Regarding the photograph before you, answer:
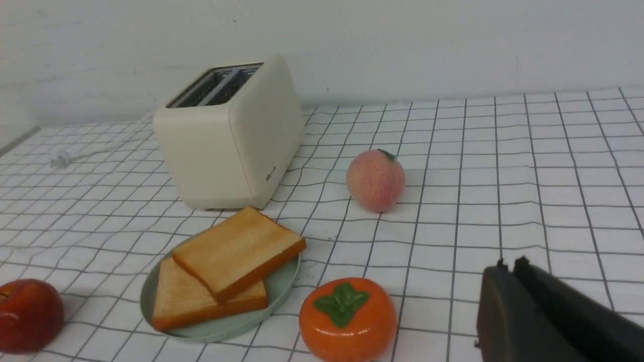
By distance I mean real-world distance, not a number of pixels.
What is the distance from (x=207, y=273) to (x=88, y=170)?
0.531m

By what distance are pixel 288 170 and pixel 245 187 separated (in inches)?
5.51

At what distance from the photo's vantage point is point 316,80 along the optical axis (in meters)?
0.894

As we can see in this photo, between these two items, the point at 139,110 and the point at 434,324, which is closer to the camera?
the point at 434,324

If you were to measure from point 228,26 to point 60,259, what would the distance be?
0.508 m

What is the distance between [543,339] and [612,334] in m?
0.012

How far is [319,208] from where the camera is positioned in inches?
24.61

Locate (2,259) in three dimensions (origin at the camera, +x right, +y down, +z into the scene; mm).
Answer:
(-489, 105, 679)

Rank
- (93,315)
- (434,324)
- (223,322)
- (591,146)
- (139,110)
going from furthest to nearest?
(139,110) → (591,146) → (93,315) → (223,322) → (434,324)

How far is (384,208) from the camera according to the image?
0.568m

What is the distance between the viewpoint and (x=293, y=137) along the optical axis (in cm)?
70.7

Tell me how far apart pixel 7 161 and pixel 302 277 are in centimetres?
86.5

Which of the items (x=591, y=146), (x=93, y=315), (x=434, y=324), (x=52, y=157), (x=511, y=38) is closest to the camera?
(x=434, y=324)

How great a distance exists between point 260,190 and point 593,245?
394 millimetres

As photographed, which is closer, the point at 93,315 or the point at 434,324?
the point at 434,324

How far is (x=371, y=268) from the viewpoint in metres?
0.512

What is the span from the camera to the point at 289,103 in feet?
2.282

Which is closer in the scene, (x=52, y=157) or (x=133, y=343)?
(x=133, y=343)

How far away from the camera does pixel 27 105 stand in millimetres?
1147

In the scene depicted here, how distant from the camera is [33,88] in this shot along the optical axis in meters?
1.108

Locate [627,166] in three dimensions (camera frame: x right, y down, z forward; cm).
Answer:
(36.7, -2.8, 56.9)

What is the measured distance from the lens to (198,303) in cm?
47.8

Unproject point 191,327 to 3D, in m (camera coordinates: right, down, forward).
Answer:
(-0.147, 0.146, 0.482)
